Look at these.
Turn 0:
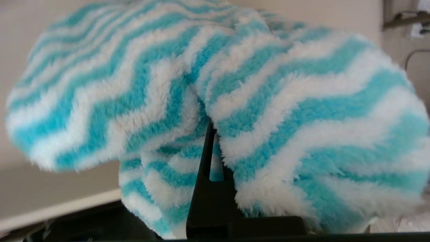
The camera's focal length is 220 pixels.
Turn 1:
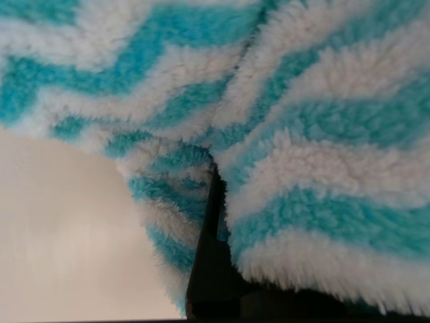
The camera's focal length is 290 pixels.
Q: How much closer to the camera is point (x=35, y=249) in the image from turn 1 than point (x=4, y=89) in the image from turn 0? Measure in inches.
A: 9.0 inches
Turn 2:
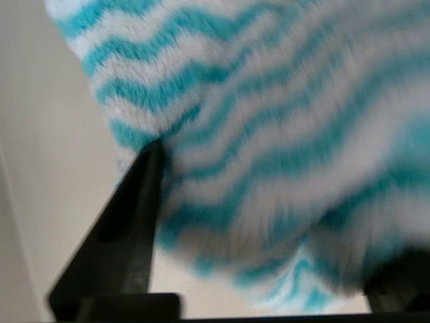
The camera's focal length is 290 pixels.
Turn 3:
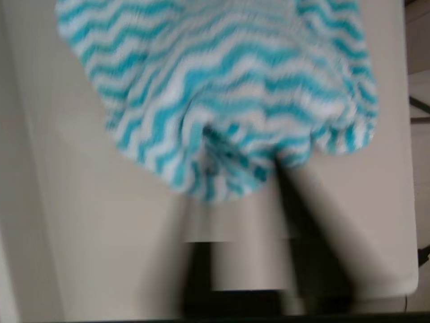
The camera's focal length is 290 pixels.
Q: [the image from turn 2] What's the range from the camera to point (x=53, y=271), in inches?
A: About 7.7 inches
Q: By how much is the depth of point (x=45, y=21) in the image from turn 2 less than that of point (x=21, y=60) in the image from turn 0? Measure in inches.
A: 7.5 inches
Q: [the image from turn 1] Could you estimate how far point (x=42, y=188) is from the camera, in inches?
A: About 4.5 inches
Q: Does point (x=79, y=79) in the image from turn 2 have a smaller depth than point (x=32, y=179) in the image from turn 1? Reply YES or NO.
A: NO
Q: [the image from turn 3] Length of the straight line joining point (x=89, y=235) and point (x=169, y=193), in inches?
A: About 3.6 inches
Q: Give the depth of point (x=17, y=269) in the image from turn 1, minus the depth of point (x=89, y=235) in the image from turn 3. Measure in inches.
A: -6.5 inches
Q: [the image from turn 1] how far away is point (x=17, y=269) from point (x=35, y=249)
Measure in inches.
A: About 0.5 inches
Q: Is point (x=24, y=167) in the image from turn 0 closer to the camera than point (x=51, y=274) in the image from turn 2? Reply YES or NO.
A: NO
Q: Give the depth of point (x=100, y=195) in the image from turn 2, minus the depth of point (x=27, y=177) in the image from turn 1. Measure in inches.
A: 2.8 inches
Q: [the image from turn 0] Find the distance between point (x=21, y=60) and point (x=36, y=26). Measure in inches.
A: About 2.6 inches
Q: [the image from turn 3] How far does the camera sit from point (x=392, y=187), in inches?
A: About 11.1 inches
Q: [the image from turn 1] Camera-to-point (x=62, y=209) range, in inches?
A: About 4.8 inches
